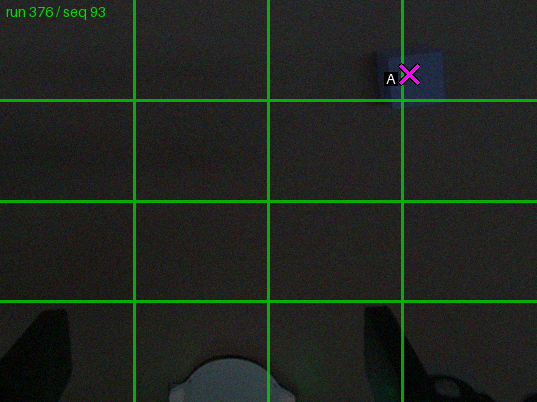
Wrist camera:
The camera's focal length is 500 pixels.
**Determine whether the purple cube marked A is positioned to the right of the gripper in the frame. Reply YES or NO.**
YES

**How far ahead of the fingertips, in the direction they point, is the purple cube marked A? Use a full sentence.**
Depth-wise, along the approach, the purple cube marked A lies in front of the fingers by 40.0 cm.

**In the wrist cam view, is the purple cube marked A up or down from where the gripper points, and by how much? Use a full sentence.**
The gripper-frame vertical offset from the gripper line to the purple cube marked A comes out to 7.8 cm up.

